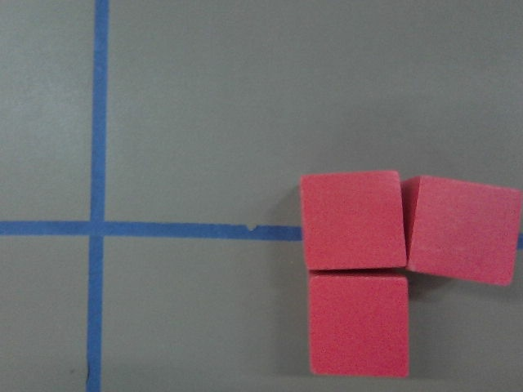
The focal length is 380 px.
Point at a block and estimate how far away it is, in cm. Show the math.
Position in the image: (462, 224)
Opposite edges: (450, 276), (464, 181)
Size in pixels = sqrt((464 - 450)^2 + (276 - 181)^2) = 96 px
True size: about 4.9 cm
Distance = focal length * true size / size in pixels = 380 * 4.9 / 96 = 19.4 cm
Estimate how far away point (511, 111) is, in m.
0.240
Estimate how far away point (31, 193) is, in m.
0.259
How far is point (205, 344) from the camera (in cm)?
24.7
